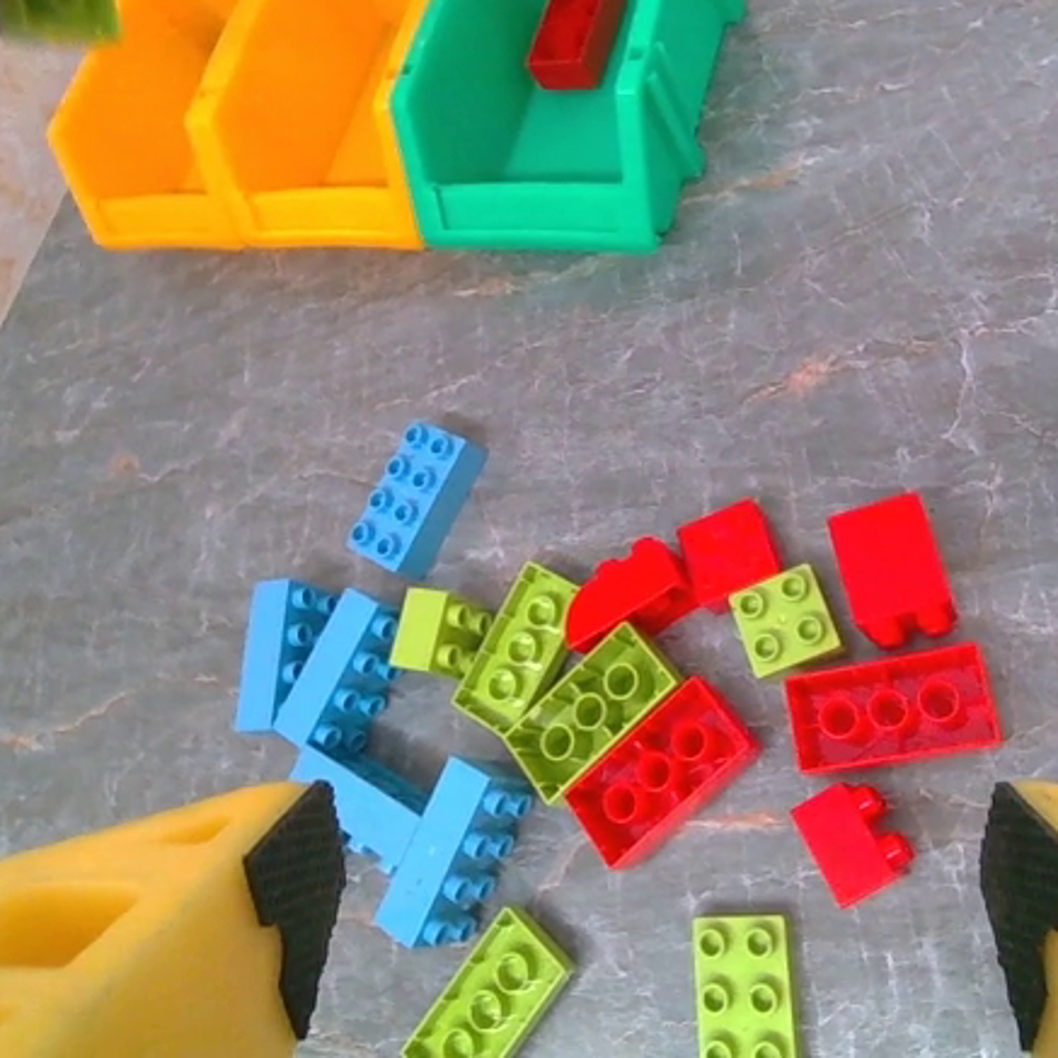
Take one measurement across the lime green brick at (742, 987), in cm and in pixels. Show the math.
Physical size ≈ 3.0 cm
Opposite edges: (698, 989), (792, 985)
Apparent size = √((792 - 698)² + (989 - 985)²) = 94 px
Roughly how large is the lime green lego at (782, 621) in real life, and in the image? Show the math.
Physical size ≈ 3.2 cm
Opposite edges: (740, 638), (826, 605)
Apparent size = √((826 - 740)² + (638 - 605)²) = 92 px
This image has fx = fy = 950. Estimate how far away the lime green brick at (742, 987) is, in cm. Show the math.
Depth = focal length × physical size / apparent size = 950 × 3.0 / 94 = 30.3 cm
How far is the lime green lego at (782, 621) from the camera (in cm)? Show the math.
Depth = focal length × physical size / apparent size = 950 × 3.2 / 92 = 33.0 cm
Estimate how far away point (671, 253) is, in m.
0.426
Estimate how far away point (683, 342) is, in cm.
40.7
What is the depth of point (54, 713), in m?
0.471
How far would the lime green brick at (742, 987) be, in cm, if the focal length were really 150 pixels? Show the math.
Depth = focal length × physical size / apparent size = 150 × 3.0 / 94 = 4.8 cm
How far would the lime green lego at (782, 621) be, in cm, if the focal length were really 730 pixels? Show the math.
Depth = focal length × physical size / apparent size = 730 × 3.2 / 92 = 25.4 cm
